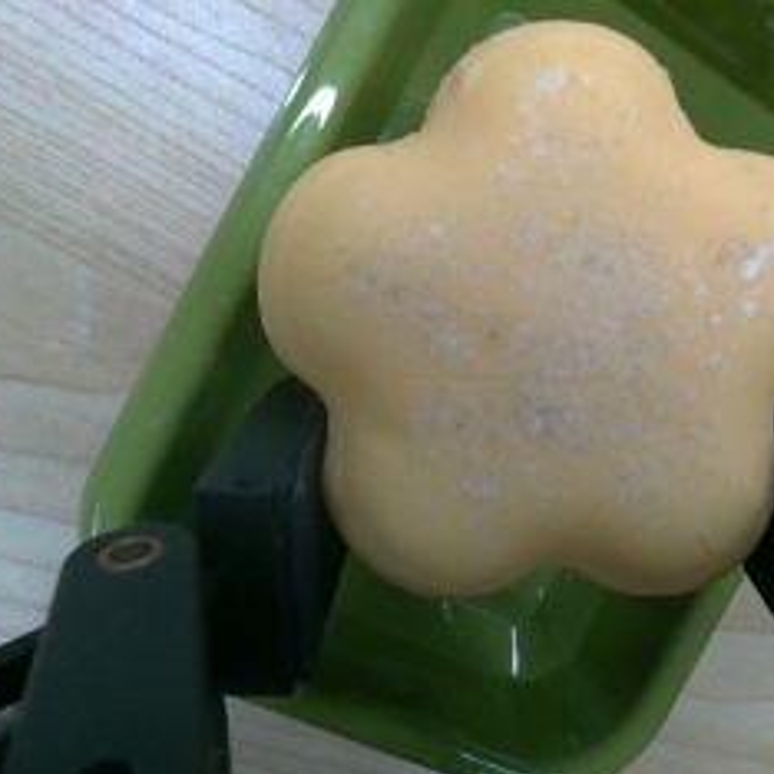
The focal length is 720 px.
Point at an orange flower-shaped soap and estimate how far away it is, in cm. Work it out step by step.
Pixel: (557, 276)
Edges: (320, 163), (770, 511)
Apparent span = sqrt((770 - 320)^2 + (511 - 163)^2) = 569 px
Real span: about 6.0 cm
Depth = focal length * real span / apparent span = 720 * 6.0 / 569 = 7.6 cm
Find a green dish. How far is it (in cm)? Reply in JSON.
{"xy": [514, 686], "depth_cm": 13.2}
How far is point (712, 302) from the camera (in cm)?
7.1
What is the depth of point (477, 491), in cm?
7.4
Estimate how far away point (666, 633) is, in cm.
11.7
